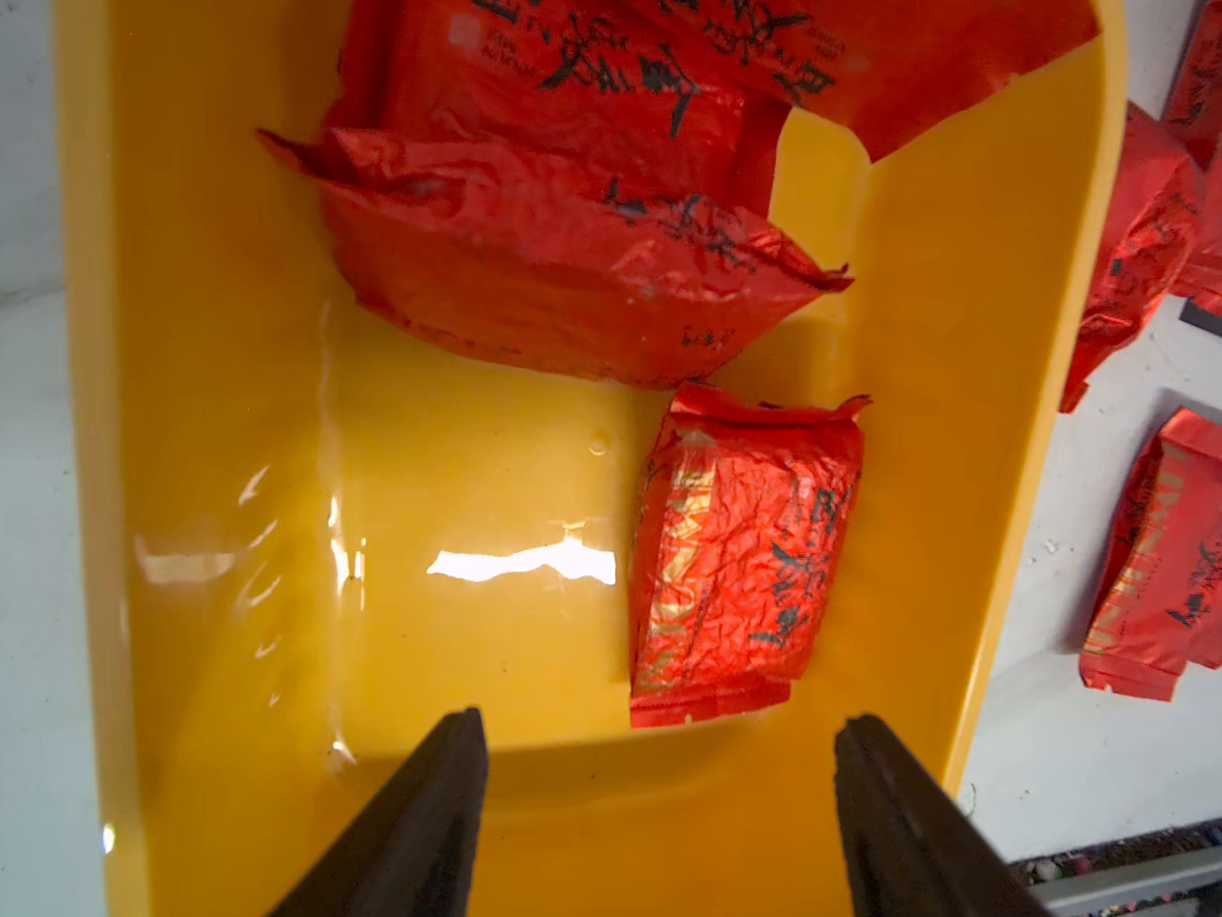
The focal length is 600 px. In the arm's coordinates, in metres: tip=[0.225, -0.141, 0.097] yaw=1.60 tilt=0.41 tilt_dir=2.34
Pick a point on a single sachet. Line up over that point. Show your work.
Single sachet: pixel (738, 549)
Where the gripper would land: (583, 544)
Gap right in the picture ≈ 0.036 m
Gap up in the picture ≈ 0.005 m
Picture right, in the arm's axes = (cos(yaw), sin(yaw)) = (cos(1.60), sin(1.60)) = (-0.029, 1.000)
Picture up, in the arm's axes = (-sin(yaw), cos(yaw)) = (-1.000, -0.029)
Move = gap right × picture right + gap up × picture up = 0.036 × (-0.029, 1.000) + 0.005 × (-1.000, -0.029) = (-0.006, 0.036) m
Target = tip + move = (0.225, -0.141) + (-0.006, 0.036) = (0.219, -0.105) m
Distance to move = √((-0.006)² + 0.036²) = 0.036 m
Already lined up (within 0.02 m)? 0.036 ≥ 0.02, so no
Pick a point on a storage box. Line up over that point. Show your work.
Storage box: pixel (220, 365)
Where the gripper would land: (583, 544)
Gap right in the picture ≈ -0.068 m
Gap up in the picture ≈ 0.056 m
Picture right, in the arm's axes = (cos(yaw), sin(yaw)) = (cos(1.60), sin(1.60)) = (-0.029, 1.000)
Picture up, in the arm's axes = (-sin(yaw), cos(yaw)) = (-1.000, -0.029)
Move = gap right × picture right + gap up × picture up = -0.068 × (-0.029, 1.000) + 0.056 × (-1.000, -0.029) = (-0.054, -0.070) m
Target = tip + move = (0.225, -0.141) + (-0.054, -0.070) = (0.171, -0.211) m
Distance to move = √((-0.054)² + (-0.070)²) = 0.088 m
Already lined up (within 0.02 m)? 0.088 ≥ 0.02, so no
